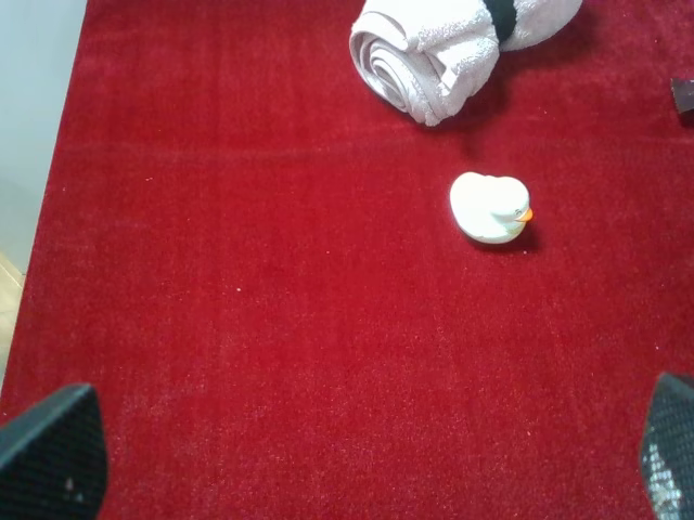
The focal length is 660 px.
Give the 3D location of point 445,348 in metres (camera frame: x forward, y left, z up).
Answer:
(0.386, -0.058, -0.054)

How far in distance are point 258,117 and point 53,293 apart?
184 mm

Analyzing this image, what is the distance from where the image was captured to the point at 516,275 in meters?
0.411

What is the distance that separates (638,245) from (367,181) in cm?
17.8

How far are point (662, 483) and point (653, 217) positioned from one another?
361 millimetres

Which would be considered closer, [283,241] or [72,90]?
[283,241]

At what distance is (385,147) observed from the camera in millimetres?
464

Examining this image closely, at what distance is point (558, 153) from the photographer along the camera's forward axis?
0.459 meters

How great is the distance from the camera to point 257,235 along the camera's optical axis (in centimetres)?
42.7

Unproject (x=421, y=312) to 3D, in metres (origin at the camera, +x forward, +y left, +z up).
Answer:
(0.398, -0.046, -0.034)

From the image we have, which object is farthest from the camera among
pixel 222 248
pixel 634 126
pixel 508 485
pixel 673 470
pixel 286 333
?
pixel 634 126

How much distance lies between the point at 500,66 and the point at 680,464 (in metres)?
0.439

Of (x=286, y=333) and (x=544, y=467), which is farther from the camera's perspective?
(x=286, y=333)

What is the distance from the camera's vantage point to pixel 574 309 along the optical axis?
15.70 inches

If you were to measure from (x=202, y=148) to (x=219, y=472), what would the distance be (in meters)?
0.224

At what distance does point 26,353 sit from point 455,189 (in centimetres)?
27.6

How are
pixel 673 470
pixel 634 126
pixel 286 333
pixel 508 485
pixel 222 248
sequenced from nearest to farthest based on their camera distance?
pixel 673 470
pixel 508 485
pixel 286 333
pixel 222 248
pixel 634 126

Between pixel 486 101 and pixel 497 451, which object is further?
pixel 486 101

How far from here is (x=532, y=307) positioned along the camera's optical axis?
15.72 inches

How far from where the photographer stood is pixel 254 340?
15.34 inches

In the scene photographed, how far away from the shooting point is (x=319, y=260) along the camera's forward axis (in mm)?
417

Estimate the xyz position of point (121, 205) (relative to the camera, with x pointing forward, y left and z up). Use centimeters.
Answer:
(44.1, 14.9, 3.4)

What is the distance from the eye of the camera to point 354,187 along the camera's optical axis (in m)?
0.446
